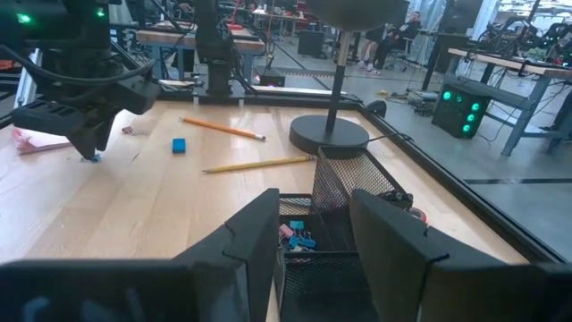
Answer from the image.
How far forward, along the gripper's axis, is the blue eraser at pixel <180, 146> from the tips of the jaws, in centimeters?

Around 36.0 cm

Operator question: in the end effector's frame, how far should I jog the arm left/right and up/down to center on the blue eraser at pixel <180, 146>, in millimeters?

182 mm to the left and 93 mm down

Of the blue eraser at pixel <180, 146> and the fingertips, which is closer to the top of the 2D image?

The blue eraser at pixel <180, 146>

